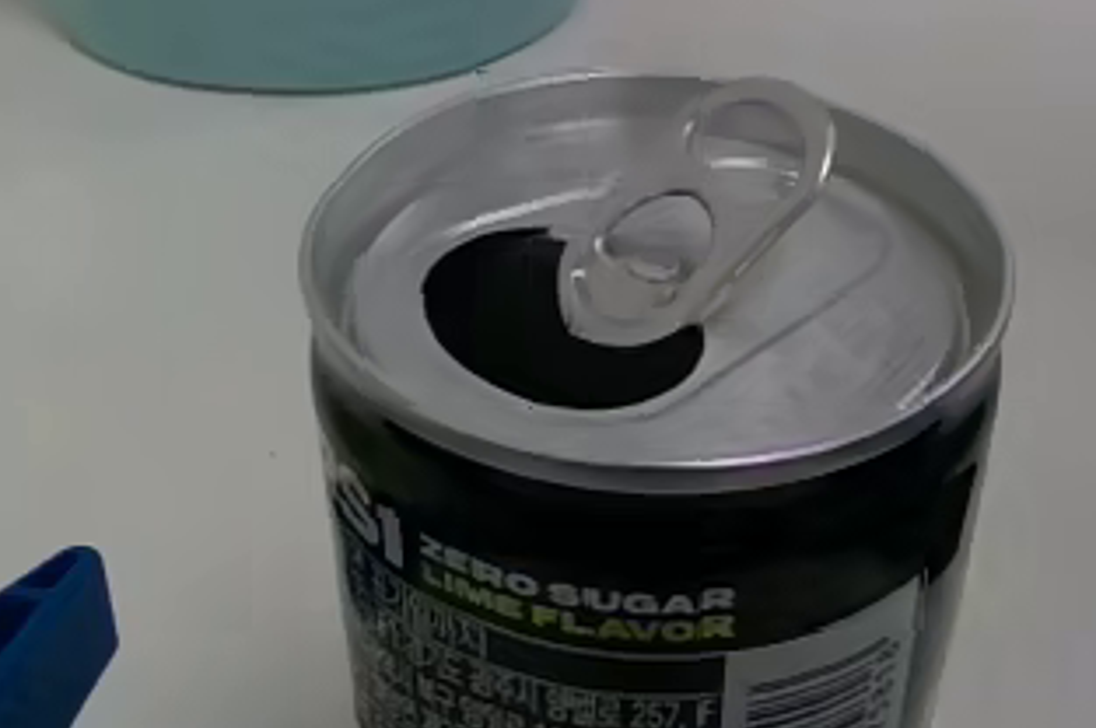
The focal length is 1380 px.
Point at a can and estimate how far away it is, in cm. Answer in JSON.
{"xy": [656, 652], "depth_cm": 9.1}
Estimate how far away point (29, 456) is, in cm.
23.3
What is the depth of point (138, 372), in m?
0.252
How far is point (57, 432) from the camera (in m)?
0.238
